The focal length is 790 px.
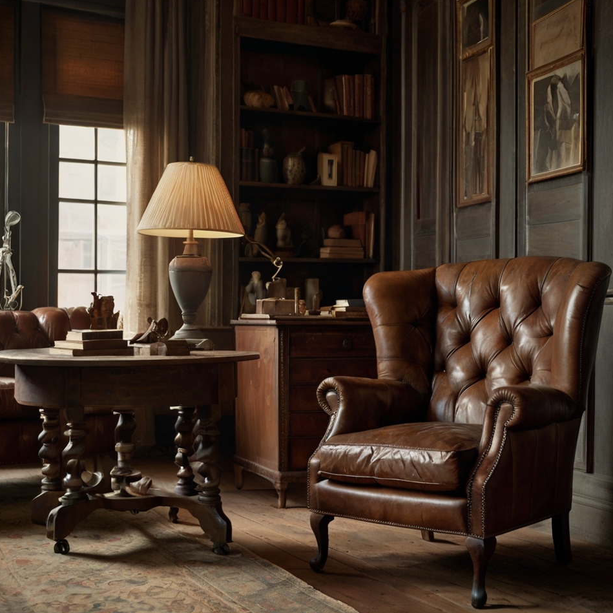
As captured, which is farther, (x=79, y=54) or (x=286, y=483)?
(x=79, y=54)

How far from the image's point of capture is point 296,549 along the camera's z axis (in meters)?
2.81

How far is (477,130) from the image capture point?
3.78m

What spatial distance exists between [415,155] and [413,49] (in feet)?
1.99

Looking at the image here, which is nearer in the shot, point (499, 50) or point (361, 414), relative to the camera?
point (361, 414)

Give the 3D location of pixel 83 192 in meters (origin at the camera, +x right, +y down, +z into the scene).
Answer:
(-1.33, -0.68, 4.75)

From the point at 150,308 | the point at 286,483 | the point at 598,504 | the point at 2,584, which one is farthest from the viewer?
the point at 150,308

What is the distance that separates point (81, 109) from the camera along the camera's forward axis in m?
4.59

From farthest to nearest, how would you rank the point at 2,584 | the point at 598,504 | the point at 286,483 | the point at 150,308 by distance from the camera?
the point at 150,308 > the point at 286,483 > the point at 598,504 > the point at 2,584

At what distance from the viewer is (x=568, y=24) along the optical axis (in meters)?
3.17

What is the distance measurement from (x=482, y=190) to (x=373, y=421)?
4.85 feet

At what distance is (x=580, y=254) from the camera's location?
3116mm

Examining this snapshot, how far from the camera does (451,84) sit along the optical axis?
402 centimetres

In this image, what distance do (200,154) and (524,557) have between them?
9.36ft

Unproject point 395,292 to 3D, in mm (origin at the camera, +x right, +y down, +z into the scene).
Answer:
(347, -53, 3094)

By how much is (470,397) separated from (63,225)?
9.36ft

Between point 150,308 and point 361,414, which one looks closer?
point 361,414

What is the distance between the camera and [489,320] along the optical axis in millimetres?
2921

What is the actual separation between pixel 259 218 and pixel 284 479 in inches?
64.2

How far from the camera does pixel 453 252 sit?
13.1 feet

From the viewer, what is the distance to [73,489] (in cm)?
279

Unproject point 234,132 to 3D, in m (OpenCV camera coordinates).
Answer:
(-0.40, -0.97, 4.41)

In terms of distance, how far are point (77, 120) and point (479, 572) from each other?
3.47 meters
